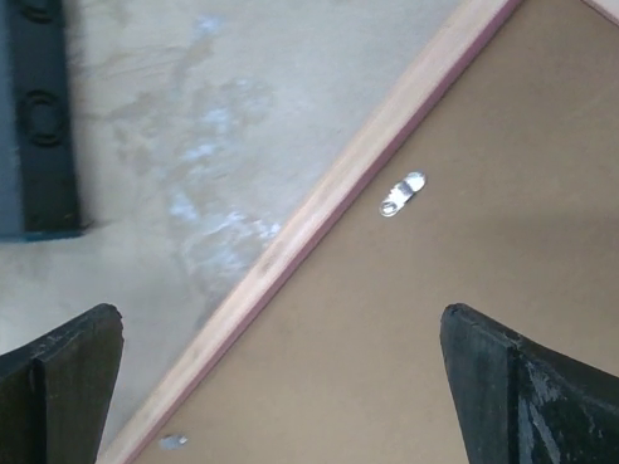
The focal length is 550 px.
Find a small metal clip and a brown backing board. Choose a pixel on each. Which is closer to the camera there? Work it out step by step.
Small metal clip: at (412, 185), depth: about 24.1 cm
Brown backing board: at (604, 220), depth: about 20.0 cm
Compare the depths: 20.0 < 24.1
Answer: brown backing board
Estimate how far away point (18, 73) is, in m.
0.339
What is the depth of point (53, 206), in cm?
35.9
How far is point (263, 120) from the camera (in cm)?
28.3
